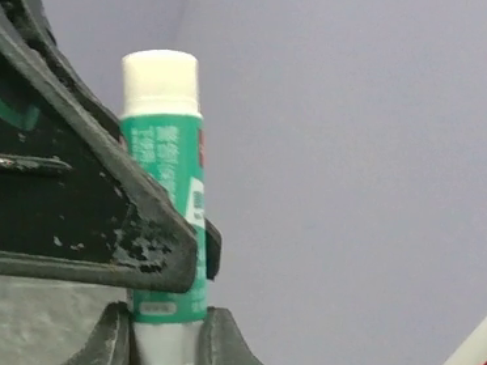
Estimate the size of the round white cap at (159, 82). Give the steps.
Physical size ≈ 1.7 cm
Opposite edges: (125, 83), (197, 81)
Size in the image = sqrt((197 - 125)^2 + (83 - 81)^2) = 72 px
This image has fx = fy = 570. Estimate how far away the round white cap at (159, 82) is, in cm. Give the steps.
Depth = focal length * physical size / size in the image = 570 * 1.7 / 72 = 13.5 cm
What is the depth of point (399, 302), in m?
0.656
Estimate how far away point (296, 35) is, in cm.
67.7
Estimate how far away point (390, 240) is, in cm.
64.7
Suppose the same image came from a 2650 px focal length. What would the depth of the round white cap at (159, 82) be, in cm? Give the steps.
Depth = focal length * physical size / size in the image = 2650 * 1.7 / 72 = 62.6 cm
